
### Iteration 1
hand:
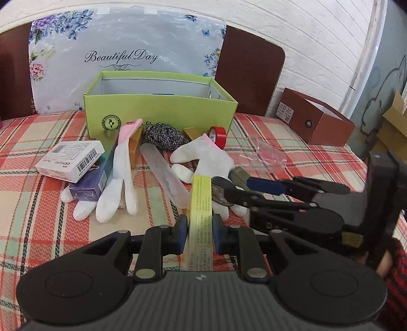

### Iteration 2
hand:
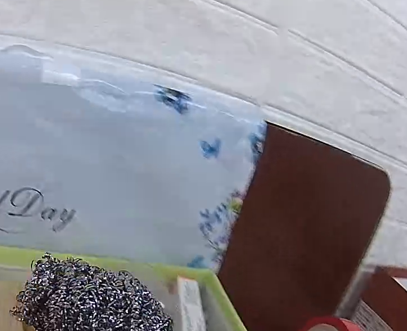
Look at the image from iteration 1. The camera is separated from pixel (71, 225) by 19 centimeters.
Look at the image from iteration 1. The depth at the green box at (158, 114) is 31 centimeters.
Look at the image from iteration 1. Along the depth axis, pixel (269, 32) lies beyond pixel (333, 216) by 27 centimeters.
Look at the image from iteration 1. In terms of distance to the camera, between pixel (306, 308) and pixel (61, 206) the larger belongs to pixel (61, 206).
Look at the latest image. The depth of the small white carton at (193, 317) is 33 centimeters.
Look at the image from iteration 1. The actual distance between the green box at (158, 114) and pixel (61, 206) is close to 22 centimeters.
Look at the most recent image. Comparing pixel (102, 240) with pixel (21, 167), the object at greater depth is pixel (102, 240).
